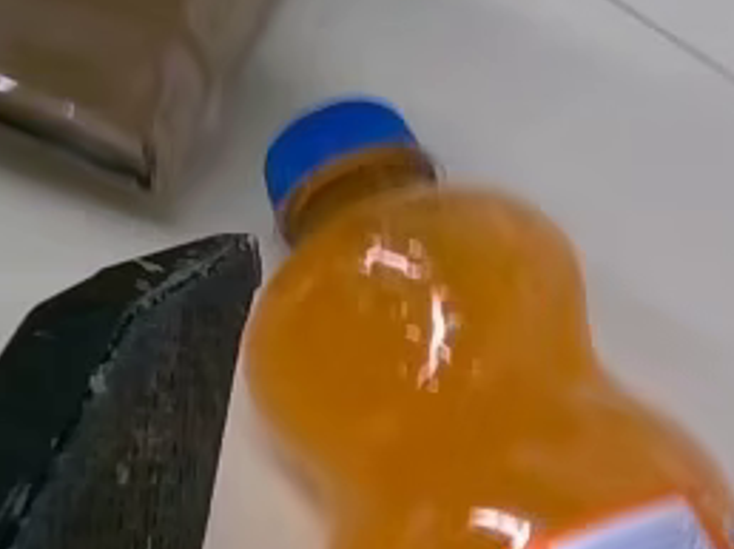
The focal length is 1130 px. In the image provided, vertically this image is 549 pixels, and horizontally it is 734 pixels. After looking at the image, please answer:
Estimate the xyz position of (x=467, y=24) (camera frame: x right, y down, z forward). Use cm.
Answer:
(2.5, -6.2, 27.4)

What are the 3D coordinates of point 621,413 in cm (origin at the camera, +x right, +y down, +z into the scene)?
(3.7, 2.0, 16.4)

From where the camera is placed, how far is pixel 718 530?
14.7 cm

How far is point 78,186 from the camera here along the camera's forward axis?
0.709 feet

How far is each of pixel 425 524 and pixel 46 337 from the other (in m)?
0.086

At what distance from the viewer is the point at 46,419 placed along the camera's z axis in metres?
0.071

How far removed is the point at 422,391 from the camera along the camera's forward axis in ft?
0.551

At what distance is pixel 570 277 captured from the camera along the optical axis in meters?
0.183

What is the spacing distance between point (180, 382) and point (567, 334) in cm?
9.8

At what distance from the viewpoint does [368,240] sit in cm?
18.1

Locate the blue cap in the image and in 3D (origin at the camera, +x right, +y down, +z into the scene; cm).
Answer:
(337, 149), at (-0.5, -2.2, 19.8)

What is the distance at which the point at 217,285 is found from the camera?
9.7cm

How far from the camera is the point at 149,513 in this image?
3.20 inches

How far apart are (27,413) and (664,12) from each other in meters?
0.260
